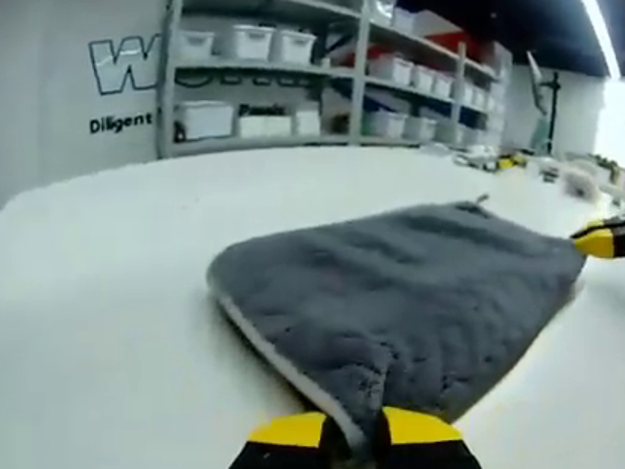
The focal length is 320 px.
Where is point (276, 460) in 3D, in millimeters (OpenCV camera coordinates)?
(-12, 61, 72)

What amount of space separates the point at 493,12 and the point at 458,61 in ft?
3.946

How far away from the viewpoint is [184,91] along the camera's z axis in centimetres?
229.9

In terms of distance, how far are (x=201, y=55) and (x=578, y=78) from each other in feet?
19.424

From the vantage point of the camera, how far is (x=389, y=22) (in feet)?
8.163

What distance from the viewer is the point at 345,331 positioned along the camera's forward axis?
0.463 ft

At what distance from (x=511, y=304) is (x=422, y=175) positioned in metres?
0.630

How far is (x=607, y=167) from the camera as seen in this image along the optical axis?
2.409 m

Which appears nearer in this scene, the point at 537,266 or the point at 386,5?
the point at 537,266

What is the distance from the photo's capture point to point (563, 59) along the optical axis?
147.40 inches

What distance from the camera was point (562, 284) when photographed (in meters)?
0.201

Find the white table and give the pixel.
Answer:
(73,316)

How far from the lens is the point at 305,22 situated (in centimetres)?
248.8

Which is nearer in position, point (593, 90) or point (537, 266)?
point (537, 266)

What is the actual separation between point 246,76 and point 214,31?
527 mm

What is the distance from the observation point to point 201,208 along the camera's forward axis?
0.427m

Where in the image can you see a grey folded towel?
(399, 293)

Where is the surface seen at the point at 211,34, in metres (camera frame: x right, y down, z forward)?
(-0.733, -1.398, 1.852)

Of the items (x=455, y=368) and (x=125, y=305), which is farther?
(x=125, y=305)
